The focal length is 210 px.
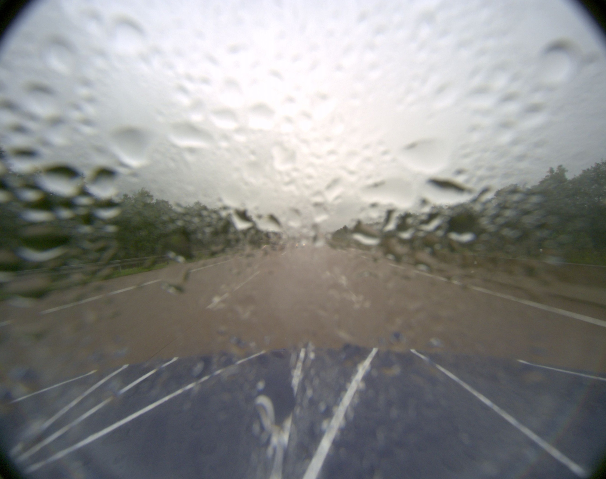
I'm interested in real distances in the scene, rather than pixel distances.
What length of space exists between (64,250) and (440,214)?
292 feet

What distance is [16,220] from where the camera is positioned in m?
18.3

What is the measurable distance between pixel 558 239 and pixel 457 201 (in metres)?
33.0

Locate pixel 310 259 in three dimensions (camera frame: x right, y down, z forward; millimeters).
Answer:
(523, 1412, 17238)

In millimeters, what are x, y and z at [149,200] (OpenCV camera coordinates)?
(-24307, -6564, 33414)

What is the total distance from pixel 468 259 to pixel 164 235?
40554mm

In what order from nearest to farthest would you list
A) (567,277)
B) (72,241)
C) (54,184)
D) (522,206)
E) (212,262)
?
1. (567,277)
2. (212,262)
3. (72,241)
4. (54,184)
5. (522,206)

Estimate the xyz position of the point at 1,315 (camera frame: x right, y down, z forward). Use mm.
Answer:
(-7669, 1858, 5393)

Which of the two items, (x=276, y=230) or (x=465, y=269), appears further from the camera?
(x=276, y=230)

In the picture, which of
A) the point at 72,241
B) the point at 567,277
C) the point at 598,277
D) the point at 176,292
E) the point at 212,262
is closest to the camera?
the point at 598,277

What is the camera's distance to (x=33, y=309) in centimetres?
587

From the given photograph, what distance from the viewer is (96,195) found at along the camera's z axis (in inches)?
1421

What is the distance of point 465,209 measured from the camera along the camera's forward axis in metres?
64.6

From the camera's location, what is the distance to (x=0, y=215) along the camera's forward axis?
55.2 feet

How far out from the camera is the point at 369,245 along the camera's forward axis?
799 inches

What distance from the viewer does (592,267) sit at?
478 cm

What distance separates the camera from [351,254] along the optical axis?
21.1 meters

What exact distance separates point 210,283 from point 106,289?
3845mm

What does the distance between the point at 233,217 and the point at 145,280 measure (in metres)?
66.8

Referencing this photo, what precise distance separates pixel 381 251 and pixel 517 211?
5905 centimetres

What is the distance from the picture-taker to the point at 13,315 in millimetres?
5249

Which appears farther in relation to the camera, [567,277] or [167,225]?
[167,225]

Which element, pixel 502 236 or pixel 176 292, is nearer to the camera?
pixel 176 292
